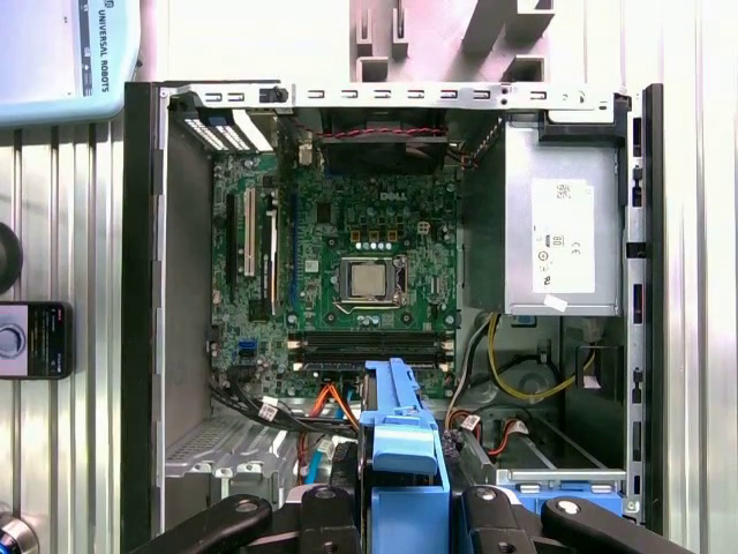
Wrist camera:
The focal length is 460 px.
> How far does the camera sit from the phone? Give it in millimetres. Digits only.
459
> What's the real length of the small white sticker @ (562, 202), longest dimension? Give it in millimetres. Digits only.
78
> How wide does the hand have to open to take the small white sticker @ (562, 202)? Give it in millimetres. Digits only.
43
